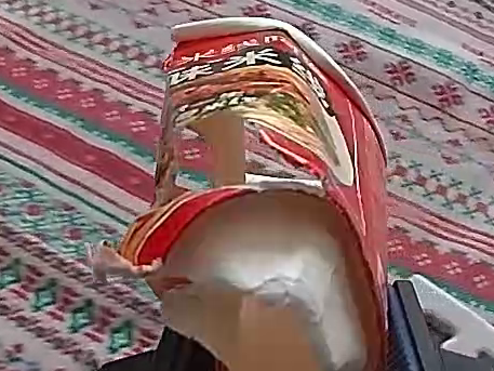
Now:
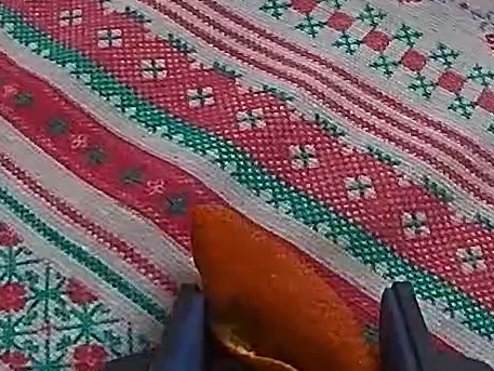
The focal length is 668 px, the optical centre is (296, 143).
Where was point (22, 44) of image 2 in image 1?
[89, 133]
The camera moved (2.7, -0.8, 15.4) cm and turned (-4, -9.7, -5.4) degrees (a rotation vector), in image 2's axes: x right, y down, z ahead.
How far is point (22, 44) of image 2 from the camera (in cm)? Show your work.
In image 1: (89, 133)
Lens distortion: too large to triangulate
Depth ≈ 15.9 cm
